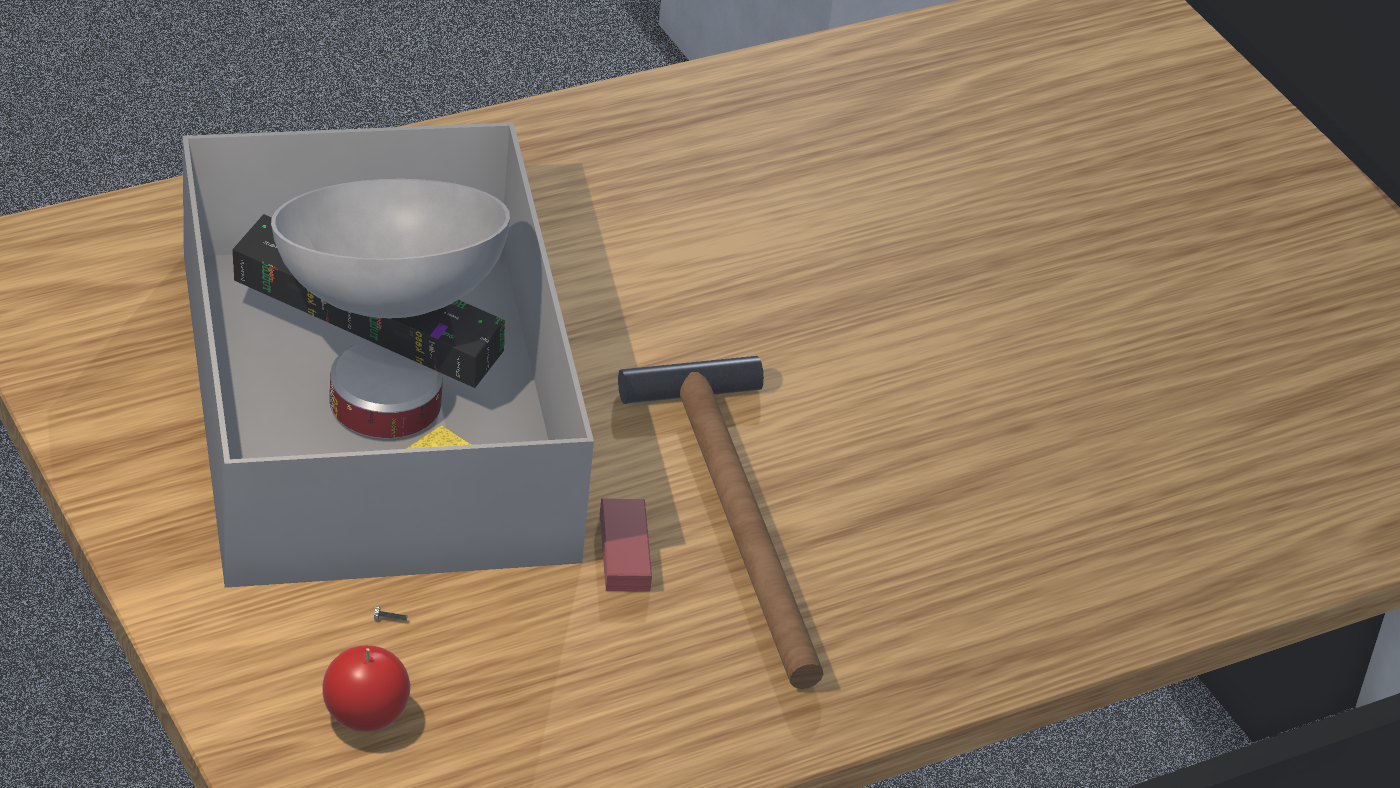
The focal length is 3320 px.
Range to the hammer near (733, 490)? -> 2.5 m
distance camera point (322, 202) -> 2.5 m
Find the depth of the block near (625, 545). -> 2.4 m
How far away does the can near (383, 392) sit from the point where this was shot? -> 2.5 m
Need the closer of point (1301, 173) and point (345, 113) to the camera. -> point (1301, 173)
